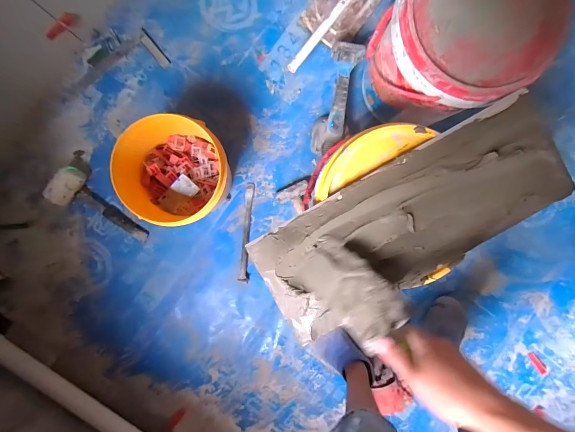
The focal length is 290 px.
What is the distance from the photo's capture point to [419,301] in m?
0.896

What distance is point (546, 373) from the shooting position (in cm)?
90.8

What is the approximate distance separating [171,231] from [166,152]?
0.239 metres

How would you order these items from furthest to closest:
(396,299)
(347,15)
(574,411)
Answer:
(574,411), (347,15), (396,299)

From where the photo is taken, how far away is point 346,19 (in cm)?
81.4

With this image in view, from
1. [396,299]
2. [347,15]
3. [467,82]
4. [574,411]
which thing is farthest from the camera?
[574,411]

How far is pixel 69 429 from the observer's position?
0.797 meters

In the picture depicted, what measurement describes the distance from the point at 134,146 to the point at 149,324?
0.524 m

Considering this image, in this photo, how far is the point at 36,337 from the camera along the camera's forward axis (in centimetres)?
83.7

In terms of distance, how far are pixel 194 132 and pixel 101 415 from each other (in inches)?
34.31

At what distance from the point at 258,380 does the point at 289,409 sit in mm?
135

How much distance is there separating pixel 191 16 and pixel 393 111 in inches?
25.75

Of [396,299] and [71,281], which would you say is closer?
[396,299]

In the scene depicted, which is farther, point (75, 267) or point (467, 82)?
point (75, 267)

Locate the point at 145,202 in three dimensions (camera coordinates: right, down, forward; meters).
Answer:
(-0.339, -0.033, 0.694)

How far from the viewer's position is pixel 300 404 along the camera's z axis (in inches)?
35.20

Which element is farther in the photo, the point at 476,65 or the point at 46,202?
the point at 46,202

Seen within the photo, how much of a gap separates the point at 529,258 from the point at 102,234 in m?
1.313

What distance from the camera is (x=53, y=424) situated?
78.0 cm

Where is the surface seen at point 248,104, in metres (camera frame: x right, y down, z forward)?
(-0.116, -0.332, 0.869)

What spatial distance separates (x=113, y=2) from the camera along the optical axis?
0.849m

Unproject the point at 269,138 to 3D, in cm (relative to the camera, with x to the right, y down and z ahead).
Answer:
(-5.5, -23.3, 87.7)

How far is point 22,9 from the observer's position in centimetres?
70.0
